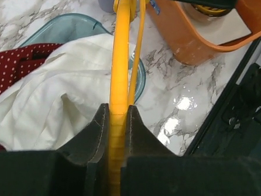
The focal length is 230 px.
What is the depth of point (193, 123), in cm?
57.2
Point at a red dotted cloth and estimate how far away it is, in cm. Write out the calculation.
Pixel: (2, 69)
Edges: (0, 52), (20, 78)
Size in the image = √((20 − 0)² + (78 − 52)²) = 33 px
True size ≈ 5.6 cm
Depth = focal length × true size / size in the image = 230 × 5.6 / 33 = 39.0 cm
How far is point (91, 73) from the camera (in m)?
0.384
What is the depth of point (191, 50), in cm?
51.2
